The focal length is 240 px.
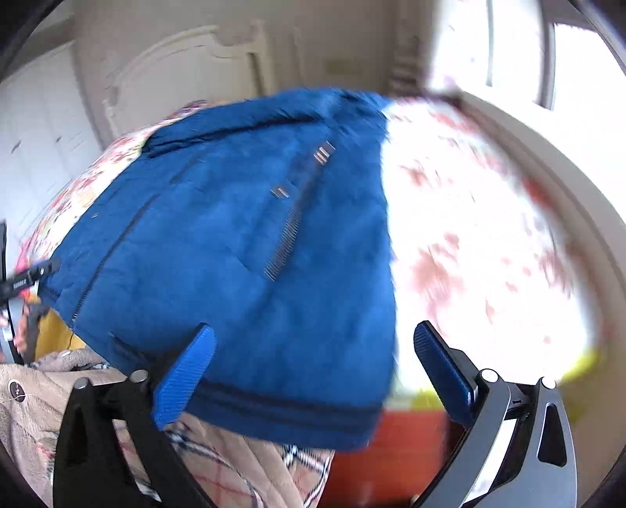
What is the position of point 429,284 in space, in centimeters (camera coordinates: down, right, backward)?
(1.8, 7.7, -14.7)

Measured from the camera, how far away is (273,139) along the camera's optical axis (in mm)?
287

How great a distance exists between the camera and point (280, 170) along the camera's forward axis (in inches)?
9.03

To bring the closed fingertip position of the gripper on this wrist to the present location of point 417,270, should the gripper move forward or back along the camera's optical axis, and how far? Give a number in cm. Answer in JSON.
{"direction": "forward", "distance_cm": 2.7}

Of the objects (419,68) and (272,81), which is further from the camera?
(272,81)

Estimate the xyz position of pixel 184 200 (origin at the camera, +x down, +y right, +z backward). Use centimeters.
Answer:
(-5.9, -13.2, -21.4)

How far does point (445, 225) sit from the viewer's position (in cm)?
18.3

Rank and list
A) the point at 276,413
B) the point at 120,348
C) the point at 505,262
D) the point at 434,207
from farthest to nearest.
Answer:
the point at 434,207 > the point at 505,262 > the point at 120,348 > the point at 276,413

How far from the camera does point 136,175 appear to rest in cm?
32.3

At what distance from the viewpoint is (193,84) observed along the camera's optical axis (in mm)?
1041

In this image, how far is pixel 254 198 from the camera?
0.200 m

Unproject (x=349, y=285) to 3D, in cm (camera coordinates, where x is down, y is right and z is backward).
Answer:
(1.5, 2.0, -13.6)

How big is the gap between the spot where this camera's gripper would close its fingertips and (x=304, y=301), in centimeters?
1.4

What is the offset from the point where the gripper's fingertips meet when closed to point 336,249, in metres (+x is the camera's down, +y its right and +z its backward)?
(-0.042, 0.013, -0.026)

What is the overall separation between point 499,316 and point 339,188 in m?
0.161

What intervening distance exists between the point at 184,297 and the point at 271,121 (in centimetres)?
30.8

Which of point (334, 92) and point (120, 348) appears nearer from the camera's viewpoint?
point (120, 348)

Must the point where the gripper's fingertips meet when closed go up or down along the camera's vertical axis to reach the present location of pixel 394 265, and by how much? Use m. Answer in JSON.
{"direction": "up", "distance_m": 0.032}

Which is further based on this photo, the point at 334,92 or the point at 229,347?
the point at 334,92

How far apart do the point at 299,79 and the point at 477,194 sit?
1.225 meters

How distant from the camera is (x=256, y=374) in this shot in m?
0.107

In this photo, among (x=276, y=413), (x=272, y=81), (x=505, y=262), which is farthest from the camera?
(x=272, y=81)

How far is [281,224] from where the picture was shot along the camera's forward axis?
0.581ft

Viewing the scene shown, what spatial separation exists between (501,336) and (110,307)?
0.281 m

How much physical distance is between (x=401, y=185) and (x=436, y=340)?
7.03 inches

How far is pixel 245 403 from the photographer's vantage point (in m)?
0.099

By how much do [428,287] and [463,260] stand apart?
0.042 meters
